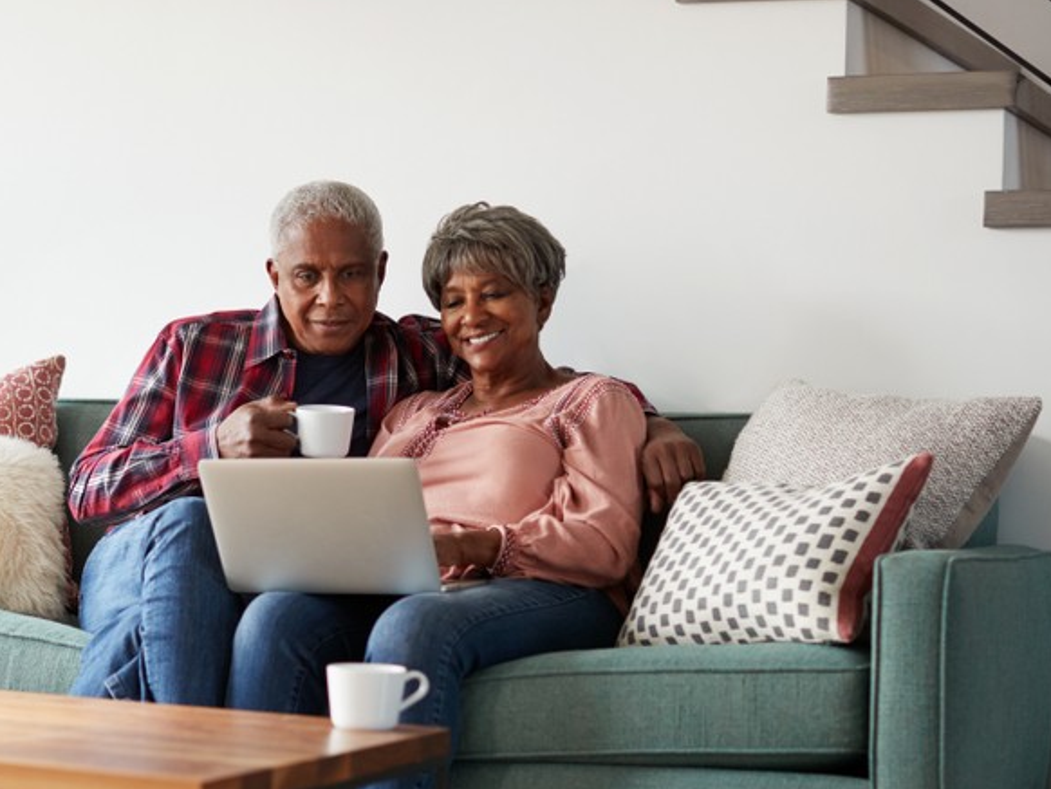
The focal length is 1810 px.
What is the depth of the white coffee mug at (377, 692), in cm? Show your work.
Endpoints: (326, 690), (430, 690)
Real size ≈ 10.3 cm
Size in pixels = 430 - 326 = 104 px
Distance = focal length × real size / size in pixels = 1810 × 10.3 / 104 = 179.3 cm
